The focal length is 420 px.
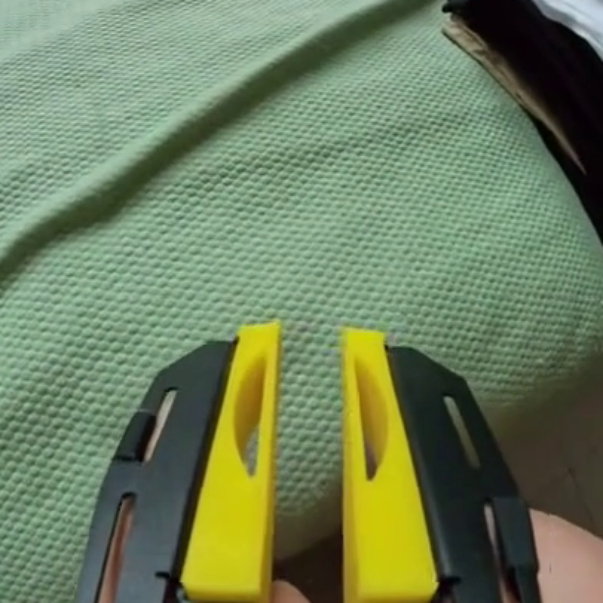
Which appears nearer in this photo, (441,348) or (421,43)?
(441,348)

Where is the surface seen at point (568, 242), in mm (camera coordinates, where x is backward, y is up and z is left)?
(-321, 57, -232)

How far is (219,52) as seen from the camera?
0.34 m

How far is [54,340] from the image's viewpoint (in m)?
0.24

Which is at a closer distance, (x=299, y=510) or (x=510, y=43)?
(x=299, y=510)

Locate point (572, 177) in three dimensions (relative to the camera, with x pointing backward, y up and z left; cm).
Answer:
(-34.7, 12.7, -25.9)

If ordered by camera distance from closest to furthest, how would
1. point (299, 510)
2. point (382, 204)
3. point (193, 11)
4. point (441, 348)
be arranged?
point (299, 510), point (441, 348), point (382, 204), point (193, 11)

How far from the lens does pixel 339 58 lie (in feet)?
1.16

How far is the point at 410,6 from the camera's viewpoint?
39.3 centimetres

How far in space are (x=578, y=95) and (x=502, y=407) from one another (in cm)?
27.9

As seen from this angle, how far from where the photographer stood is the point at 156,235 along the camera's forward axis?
0.27 m

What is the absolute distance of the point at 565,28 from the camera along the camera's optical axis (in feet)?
0.91

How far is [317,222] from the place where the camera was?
29.3 centimetres

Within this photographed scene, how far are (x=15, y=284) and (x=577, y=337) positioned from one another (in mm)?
430

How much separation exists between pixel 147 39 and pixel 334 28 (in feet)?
0.56

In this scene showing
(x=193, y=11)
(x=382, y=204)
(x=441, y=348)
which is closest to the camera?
(x=441, y=348)

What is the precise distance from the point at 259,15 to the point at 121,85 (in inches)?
6.22

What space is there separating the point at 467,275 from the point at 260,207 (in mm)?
156

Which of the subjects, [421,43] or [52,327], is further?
[421,43]

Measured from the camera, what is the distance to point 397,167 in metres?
0.32

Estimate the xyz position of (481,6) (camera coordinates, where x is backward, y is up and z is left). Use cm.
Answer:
(-34.4, 30.3, -17.5)

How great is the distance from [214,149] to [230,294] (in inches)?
4.63

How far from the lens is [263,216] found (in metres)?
0.29
